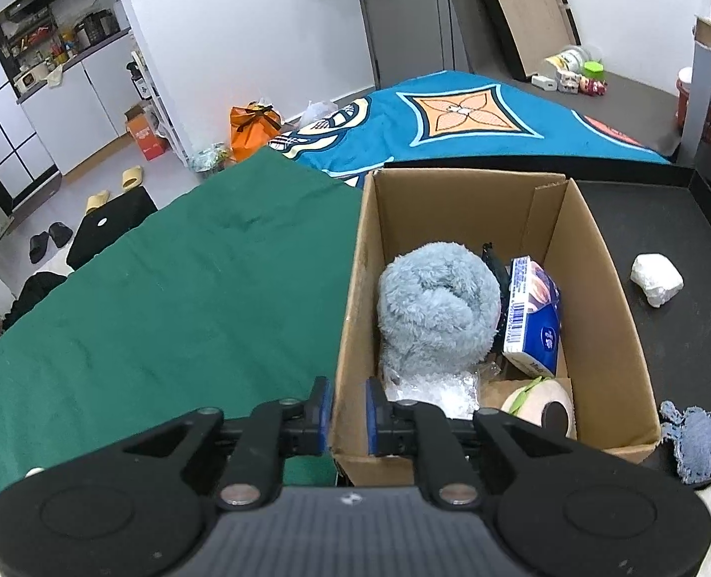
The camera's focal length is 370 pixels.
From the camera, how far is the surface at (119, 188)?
Looking through the camera, the surface at (119, 188) is about 1580 millimeters away.

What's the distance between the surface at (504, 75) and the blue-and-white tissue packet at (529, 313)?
The blue-and-white tissue packet at (529, 313) lies at a distance from the surface at (504, 75) of about 691 millimeters.

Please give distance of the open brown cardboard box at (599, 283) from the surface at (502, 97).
The vector from the open brown cardboard box at (599, 283) to the surface at (502, 97) has a length of 455 millimeters.

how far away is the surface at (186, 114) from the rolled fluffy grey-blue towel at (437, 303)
The segment joining the rolled fluffy grey-blue towel at (437, 303) and the surface at (186, 114) has a length of 1406 millimeters.

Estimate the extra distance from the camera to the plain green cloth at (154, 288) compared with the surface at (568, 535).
Subtracting the depth of the surface at (568, 535) from that of the plain green cloth at (154, 288) gives 344 millimeters.

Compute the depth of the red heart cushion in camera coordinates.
I can't spot any red heart cushion.

